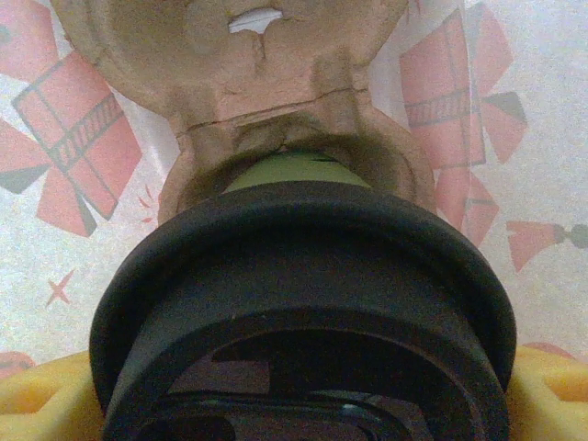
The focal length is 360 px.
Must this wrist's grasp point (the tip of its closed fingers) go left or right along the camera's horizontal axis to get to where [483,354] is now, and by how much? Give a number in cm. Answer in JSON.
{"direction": "right", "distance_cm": 3.0}

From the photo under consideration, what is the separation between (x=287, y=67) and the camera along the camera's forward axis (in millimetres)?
127

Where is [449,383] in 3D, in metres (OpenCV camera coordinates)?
(0.027, 0.029, 0.064)

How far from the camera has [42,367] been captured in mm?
76

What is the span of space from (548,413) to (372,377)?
3.3 centimetres

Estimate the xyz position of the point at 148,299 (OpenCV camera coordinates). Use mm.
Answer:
(-29, 15, 69)

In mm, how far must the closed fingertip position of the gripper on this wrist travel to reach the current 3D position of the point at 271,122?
78

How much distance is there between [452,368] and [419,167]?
0.304ft

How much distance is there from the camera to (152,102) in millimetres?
127

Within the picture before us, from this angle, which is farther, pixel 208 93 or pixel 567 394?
pixel 208 93

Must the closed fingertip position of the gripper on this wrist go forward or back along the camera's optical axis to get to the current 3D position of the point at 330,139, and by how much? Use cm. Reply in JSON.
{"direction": "forward", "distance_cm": 3.9}

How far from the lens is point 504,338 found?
0.233 feet

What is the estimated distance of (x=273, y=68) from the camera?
0.423ft

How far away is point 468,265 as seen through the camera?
64mm

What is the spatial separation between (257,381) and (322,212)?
32 mm

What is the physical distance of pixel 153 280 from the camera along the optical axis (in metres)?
0.067

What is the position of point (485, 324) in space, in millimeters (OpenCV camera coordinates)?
(38, 21, 72)

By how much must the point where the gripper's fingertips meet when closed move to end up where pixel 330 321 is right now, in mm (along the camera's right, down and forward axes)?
(4, -21, -41)

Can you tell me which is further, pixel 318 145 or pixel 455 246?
pixel 318 145

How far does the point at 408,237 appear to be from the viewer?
0.209ft

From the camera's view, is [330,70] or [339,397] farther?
[330,70]

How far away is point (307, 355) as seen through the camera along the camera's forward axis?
0.063m

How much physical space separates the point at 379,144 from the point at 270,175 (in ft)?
0.153

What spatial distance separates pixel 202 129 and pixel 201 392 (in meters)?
0.093
